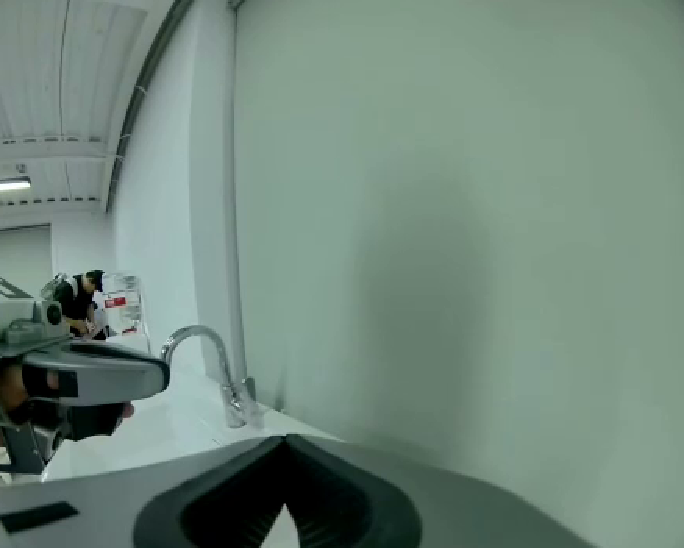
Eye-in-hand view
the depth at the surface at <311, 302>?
57.8 centimeters.
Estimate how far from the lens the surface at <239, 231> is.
74.0 centimeters.
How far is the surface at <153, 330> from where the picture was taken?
108.8 centimeters.
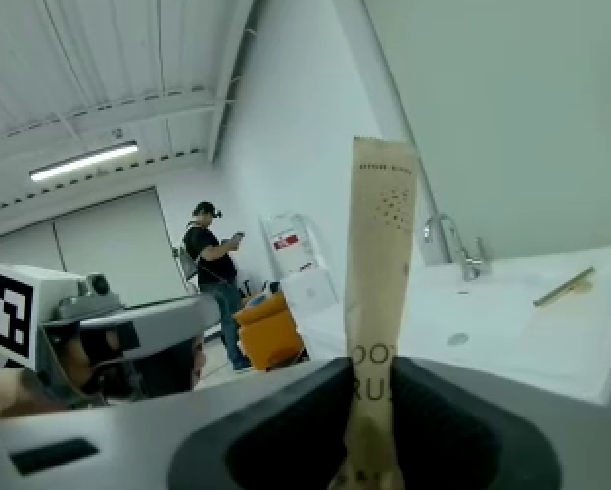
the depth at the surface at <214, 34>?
209.6 centimeters.
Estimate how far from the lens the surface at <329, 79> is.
130.6 centimeters.
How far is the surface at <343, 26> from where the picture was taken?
108.9 centimeters.
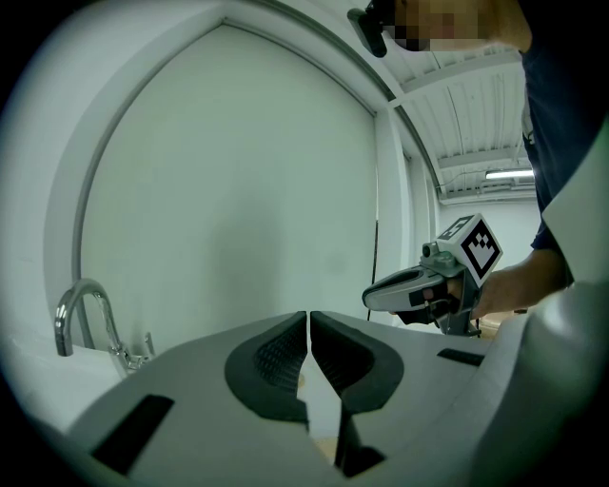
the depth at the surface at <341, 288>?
78.1 centimeters.
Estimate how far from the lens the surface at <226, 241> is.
43.8 centimeters.
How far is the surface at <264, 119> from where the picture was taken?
49.5 centimeters.
